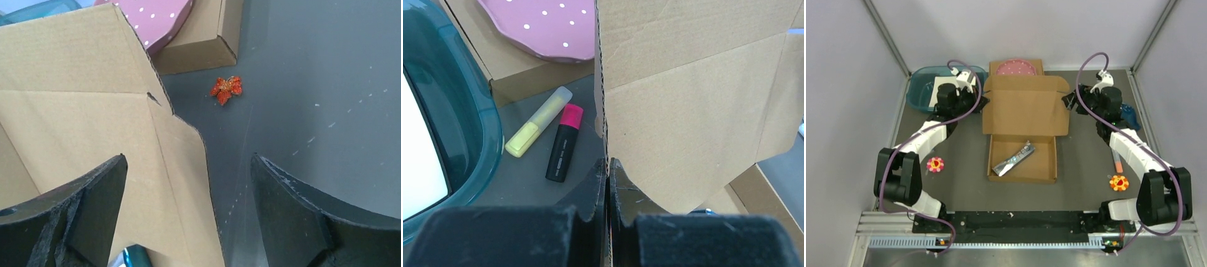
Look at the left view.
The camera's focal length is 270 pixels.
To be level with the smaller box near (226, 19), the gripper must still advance 24.5 centimetres.
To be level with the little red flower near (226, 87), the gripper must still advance 19.2 centimetres.
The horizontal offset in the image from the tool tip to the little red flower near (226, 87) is 4.7 centimetres right.
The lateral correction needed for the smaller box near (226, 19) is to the right.
